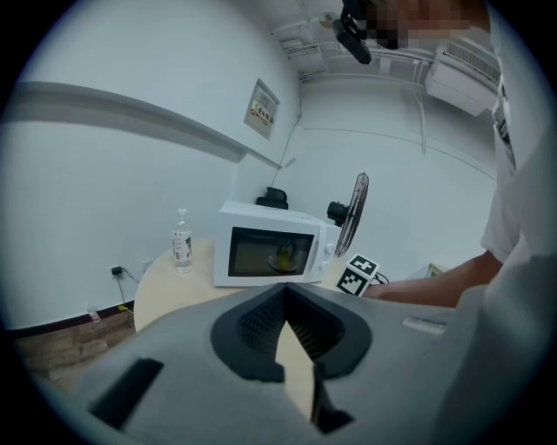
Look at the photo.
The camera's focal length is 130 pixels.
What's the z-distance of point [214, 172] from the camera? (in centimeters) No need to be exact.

110 cm

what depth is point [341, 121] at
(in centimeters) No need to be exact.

141 cm

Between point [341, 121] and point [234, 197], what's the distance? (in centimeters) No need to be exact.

169 cm

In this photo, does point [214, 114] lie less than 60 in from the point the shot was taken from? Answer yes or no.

Yes

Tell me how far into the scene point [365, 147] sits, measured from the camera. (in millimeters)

1300 mm

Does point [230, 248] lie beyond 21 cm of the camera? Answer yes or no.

Yes

